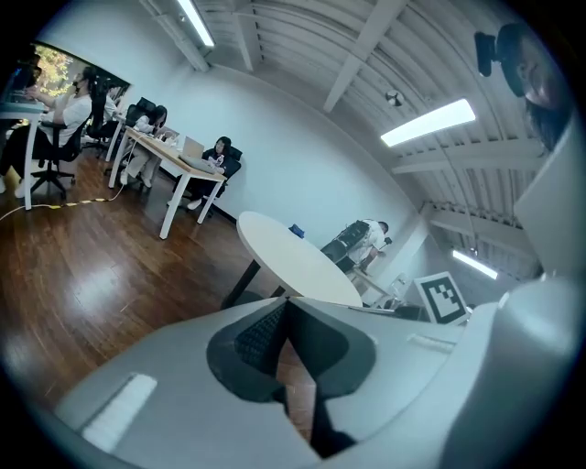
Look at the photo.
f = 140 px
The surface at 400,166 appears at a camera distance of 1.86 metres.
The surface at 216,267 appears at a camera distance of 1.23 metres.
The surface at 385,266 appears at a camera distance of 2.45 metres.
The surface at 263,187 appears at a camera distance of 2.23 metres.
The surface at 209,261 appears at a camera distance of 1.23 metres.
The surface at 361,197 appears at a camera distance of 2.30 metres.
